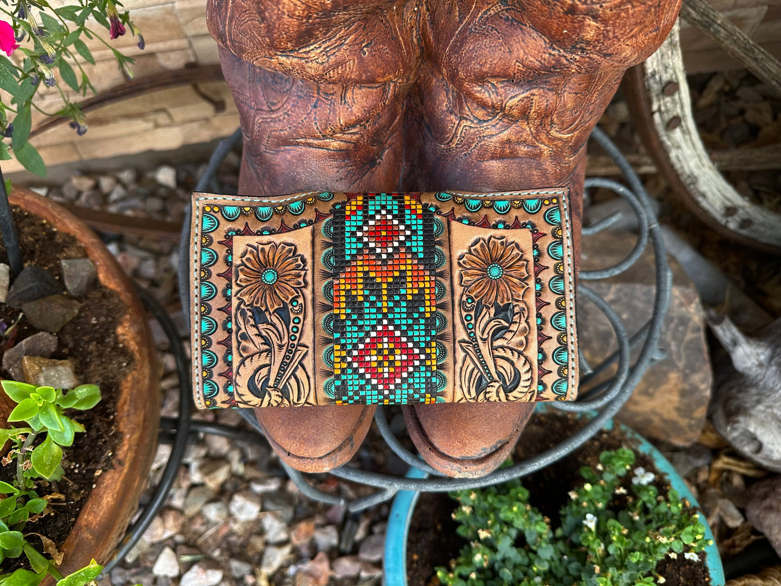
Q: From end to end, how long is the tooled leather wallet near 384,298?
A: 18.7 centimetres
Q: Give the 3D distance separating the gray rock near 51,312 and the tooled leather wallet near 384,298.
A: 18.1 centimetres
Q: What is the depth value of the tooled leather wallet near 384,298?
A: 36.6 centimetres
